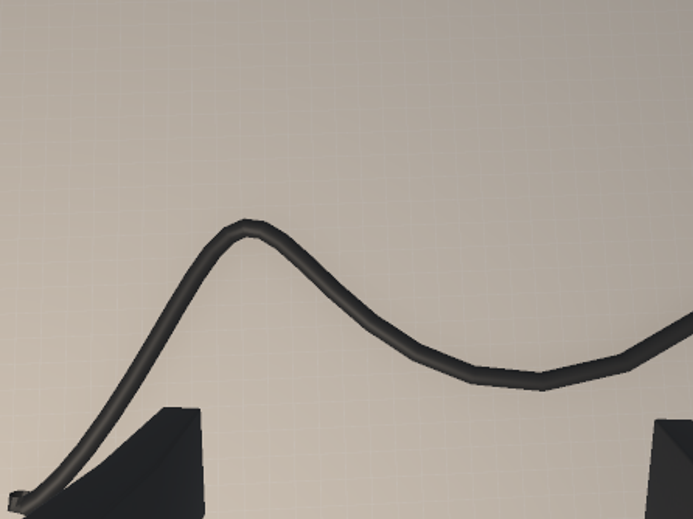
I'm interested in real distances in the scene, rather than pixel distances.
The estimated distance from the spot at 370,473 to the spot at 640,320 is 11.4 centimetres.
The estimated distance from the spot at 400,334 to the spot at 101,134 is 13.5 centimetres.
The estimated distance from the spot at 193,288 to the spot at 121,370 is 4.0 centimetres.
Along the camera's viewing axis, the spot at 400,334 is 21.0 centimetres out.
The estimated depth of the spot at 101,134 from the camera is 22.9 centimetres.
